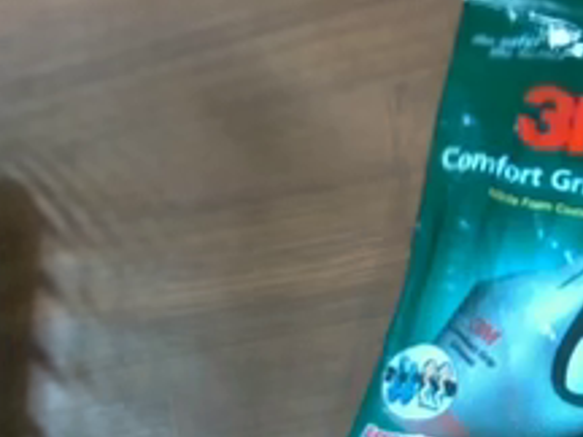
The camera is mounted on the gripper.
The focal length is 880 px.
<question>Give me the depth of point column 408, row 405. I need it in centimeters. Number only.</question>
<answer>34.5</answer>
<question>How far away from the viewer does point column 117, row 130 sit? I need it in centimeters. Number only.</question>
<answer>45.9</answer>
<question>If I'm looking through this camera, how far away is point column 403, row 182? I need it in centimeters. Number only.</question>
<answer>40.9</answer>
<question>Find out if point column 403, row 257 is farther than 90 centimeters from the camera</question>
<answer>Nope</answer>
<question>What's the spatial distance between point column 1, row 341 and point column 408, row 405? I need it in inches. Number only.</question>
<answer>8.0</answer>
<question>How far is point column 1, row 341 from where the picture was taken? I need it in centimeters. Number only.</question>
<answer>42.5</answer>
